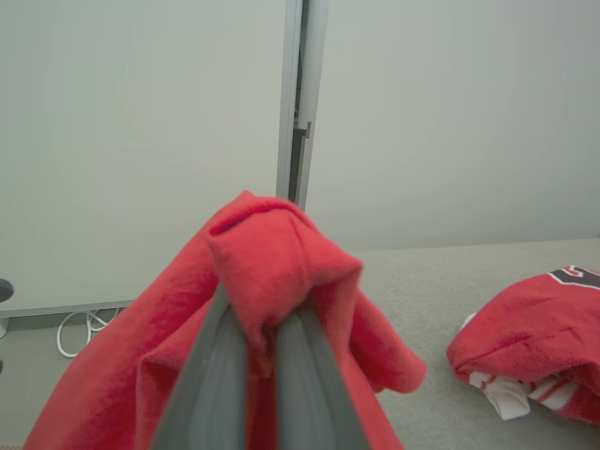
how far away is the spot at (9, 23) from the camera in this shot
Answer in m. Roughly is fine. About 0.42 m.
Looking at this photo, what's the depth of the spot at (77, 137)? Answer in m. Roughly is fine. The camera is 0.53 m from the spot at (77, 137).
From where this photo was taken, how far away is the spot at (284, 174)? Answer in m. Roughly is fine. Approximately 0.69 m.
depth of the spot at (227, 95)
Answer in m. Roughly is fine. Roughly 0.58 m from the viewpoint.
Is the spot at (56, 105) or is the spot at (371, 49) the farther one from the camera? The spot at (371, 49) is more distant.
